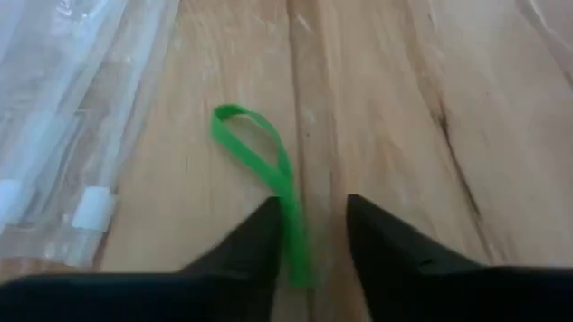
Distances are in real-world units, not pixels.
Question: Tell me the distance between the point at (98, 195) and the point at (463, 96).
Answer: A straight line from the point at (98, 195) to the point at (463, 96) would be 0.148 m long.

Question: Tell me the distance between the point at (444, 165) and the point at (486, 45).
Answer: A straight line from the point at (444, 165) to the point at (486, 45) would be 0.073 m long.

Question: Tell me the distance between the point at (92, 259) and the point at (298, 191).
Answer: A straight line from the point at (92, 259) to the point at (298, 191) would be 0.069 m long.

